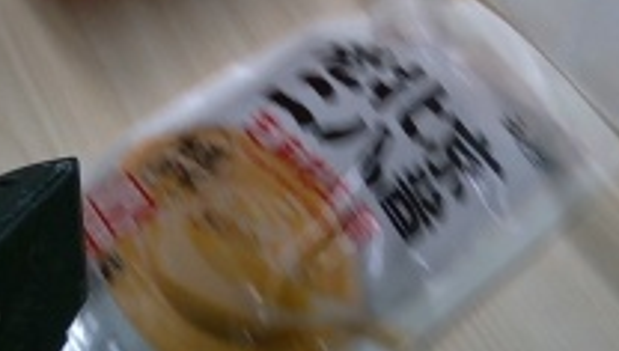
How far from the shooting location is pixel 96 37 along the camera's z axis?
0.20 meters

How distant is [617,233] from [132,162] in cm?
12.6

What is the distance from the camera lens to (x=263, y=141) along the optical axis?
165mm

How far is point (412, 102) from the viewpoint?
6.56 inches

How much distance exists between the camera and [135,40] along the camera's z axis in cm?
20.4

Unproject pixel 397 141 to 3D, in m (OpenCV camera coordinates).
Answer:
(0.022, -0.009, 0.162)

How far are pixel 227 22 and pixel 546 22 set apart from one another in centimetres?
9.6

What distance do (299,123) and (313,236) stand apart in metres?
0.03

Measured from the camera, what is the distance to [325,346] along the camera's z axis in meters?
0.14

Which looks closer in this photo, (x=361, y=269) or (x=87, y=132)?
(x=361, y=269)

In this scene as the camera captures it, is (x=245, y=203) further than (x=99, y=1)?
No

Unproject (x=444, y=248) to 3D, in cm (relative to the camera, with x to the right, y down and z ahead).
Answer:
(3.3, 1.7, 15.8)

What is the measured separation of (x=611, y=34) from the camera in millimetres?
157

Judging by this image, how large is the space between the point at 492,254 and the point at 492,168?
2.2 centimetres

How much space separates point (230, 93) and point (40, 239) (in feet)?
0.36

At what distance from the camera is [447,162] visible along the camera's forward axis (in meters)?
0.16

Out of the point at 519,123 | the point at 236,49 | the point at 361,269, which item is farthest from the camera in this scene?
the point at 236,49

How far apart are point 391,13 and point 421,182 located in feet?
0.20

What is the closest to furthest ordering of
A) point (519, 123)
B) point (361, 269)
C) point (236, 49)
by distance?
1. point (361, 269)
2. point (519, 123)
3. point (236, 49)

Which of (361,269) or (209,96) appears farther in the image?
(209,96)

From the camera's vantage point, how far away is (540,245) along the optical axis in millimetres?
164

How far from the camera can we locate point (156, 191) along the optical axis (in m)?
0.16

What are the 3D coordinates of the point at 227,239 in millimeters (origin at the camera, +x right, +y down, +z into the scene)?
(-19, 14, 148)
